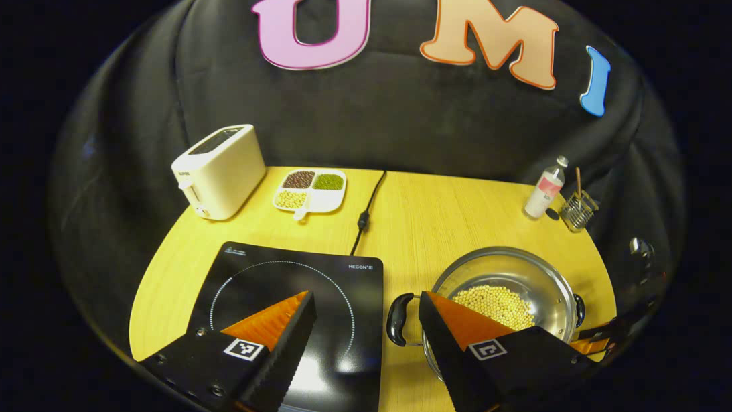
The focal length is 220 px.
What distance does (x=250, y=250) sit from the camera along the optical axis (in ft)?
0.954

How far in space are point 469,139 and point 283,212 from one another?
0.468 m

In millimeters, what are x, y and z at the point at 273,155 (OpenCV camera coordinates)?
(-251, -155, 528)

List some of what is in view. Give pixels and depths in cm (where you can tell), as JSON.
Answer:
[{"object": "white toaster", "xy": [219, 171], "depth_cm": 33.3}, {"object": "black induction cooktop", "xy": [335, 323], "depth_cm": 21.7}, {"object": "wire holder", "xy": [576, 213]}, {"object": "steel pot", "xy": [507, 283], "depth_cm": 27.2}, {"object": "small bottle", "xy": [544, 189], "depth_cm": 37.5}]

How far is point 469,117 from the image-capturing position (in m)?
0.407

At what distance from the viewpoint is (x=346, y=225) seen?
1.340 ft

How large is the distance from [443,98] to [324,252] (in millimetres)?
426

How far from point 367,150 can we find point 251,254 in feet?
1.219

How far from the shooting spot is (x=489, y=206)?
46.8cm

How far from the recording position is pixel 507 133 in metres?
0.418

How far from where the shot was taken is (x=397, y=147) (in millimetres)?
495

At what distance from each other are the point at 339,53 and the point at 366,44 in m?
0.059

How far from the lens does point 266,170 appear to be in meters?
0.539

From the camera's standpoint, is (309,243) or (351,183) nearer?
(309,243)

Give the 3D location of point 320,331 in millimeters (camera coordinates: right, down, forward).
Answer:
(-53, 167, 206)

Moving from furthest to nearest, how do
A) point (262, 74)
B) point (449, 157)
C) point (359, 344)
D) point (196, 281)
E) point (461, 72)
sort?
point (449, 157) → point (262, 74) → point (461, 72) → point (196, 281) → point (359, 344)

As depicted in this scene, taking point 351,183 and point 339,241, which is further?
point 351,183

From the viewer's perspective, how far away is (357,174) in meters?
0.539
